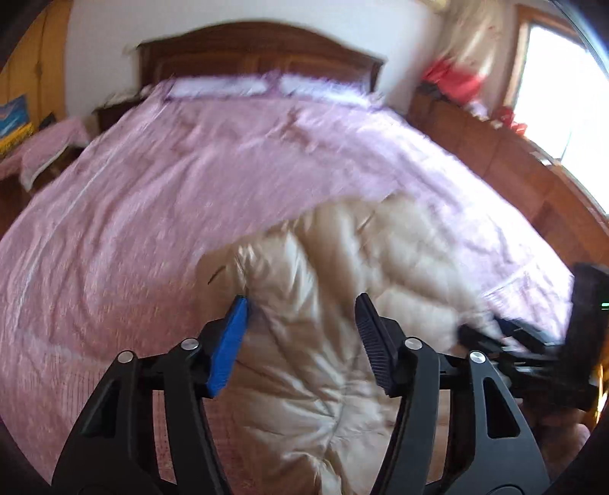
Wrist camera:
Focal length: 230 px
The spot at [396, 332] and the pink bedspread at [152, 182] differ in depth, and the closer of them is the spot at [396, 332].
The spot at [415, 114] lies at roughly 1902 millimetres from the camera.
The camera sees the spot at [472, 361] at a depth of 55 millimetres.
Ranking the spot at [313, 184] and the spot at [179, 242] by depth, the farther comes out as the spot at [313, 184].
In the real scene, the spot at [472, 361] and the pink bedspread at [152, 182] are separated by 503 millimetres, point to point.
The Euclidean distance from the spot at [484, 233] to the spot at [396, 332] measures 560 millimetres.
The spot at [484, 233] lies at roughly 450 millimetres from the camera.
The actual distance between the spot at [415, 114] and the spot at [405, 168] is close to 1871 millimetres.
